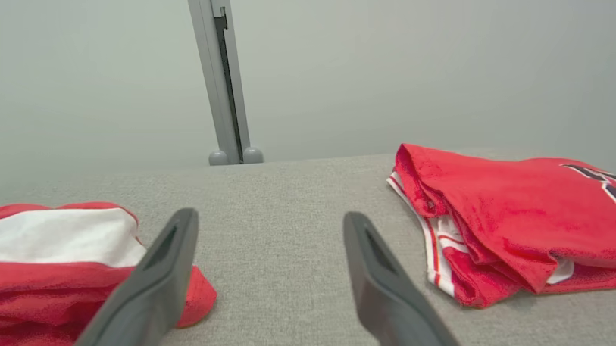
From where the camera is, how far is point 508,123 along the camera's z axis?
2.382ft

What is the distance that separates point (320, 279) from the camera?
27.1cm

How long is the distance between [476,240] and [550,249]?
1.67 inches

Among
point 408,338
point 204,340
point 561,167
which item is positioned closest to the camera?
point 408,338

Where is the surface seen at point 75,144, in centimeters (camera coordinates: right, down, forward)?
(-48.2, -6.1, 72.8)

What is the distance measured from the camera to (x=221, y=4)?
0.61 m

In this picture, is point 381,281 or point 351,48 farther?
point 351,48

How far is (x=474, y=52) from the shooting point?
2.168 feet

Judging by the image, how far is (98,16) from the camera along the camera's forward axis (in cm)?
61.1

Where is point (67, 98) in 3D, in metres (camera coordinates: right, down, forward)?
(-0.464, -0.145, 0.680)

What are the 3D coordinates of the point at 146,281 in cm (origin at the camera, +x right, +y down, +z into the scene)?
(-3.5, 2.3, 7.6)

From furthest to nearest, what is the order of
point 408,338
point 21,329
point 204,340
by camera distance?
point 204,340
point 21,329
point 408,338

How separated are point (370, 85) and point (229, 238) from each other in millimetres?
465

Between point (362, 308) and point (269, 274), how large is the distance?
199 millimetres

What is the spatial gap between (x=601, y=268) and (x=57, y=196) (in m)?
0.51

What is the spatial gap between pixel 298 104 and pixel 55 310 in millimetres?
584

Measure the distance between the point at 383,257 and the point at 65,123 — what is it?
80.3cm

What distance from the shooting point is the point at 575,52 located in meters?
0.66

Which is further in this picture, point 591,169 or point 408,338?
point 591,169

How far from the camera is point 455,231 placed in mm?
296

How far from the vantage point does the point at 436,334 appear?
69 millimetres

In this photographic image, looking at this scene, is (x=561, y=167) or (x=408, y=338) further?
(x=561, y=167)

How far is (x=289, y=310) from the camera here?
0.25 m
